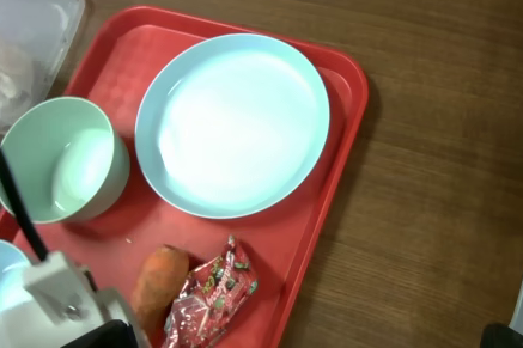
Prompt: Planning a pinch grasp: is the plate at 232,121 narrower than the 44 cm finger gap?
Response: yes

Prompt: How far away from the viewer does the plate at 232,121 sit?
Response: 37.6 cm

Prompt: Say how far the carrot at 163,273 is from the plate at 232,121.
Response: 15.6 cm

